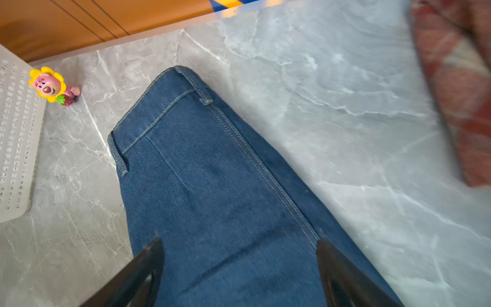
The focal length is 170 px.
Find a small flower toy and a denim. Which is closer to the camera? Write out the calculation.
Small flower toy: pixel (46, 81), depth ≈ 31.2 cm
Denim: pixel (213, 193), depth ≈ 21.5 cm
Depths: 21.5 < 31.2
Answer: denim
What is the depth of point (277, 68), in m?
0.240
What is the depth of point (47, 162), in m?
0.347
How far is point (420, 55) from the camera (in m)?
0.191
